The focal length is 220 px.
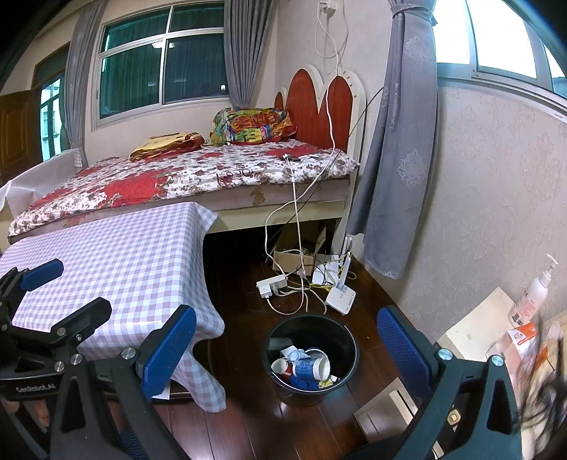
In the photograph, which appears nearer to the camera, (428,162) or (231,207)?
(428,162)

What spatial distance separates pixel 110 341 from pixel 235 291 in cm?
69.6

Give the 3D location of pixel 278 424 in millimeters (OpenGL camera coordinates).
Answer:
(-21, -544, -488)

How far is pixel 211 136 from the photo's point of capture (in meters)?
1.51

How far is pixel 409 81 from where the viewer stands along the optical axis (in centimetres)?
39.0

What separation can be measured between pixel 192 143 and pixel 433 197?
4.346ft

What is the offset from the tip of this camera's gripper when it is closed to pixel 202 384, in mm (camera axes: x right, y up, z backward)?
(-159, -230, -200)

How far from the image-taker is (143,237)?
1.690ft

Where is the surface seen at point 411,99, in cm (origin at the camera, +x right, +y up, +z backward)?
(33.1, 38.1, -40.4)

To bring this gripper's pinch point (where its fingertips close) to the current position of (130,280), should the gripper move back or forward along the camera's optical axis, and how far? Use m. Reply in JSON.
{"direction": "forward", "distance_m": 0.244}

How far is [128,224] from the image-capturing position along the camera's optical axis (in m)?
0.58

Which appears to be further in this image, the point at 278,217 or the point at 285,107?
the point at 285,107

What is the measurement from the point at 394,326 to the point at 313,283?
92.0 cm

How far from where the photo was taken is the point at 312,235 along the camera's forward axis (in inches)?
47.92

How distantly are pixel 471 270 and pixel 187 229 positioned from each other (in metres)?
0.83

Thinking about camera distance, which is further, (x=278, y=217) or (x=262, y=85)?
(x=262, y=85)

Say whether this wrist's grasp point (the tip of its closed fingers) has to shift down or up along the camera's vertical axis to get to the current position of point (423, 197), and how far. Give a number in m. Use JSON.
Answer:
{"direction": "up", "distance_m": 0.164}

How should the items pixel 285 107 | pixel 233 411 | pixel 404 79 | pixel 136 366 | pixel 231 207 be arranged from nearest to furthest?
pixel 136 366, pixel 404 79, pixel 233 411, pixel 231 207, pixel 285 107

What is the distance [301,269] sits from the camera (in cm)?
102.7

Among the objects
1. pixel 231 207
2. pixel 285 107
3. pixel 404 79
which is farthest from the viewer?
pixel 285 107

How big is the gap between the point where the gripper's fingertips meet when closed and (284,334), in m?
0.50

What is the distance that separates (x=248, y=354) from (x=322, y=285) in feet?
1.52

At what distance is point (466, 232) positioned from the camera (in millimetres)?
469

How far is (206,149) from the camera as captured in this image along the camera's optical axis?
124.2 cm

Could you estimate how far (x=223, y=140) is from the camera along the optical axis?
1423 millimetres

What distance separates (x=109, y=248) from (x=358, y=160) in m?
1.02

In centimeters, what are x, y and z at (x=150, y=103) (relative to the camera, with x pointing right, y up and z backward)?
(-144.1, 150.2, -161.1)
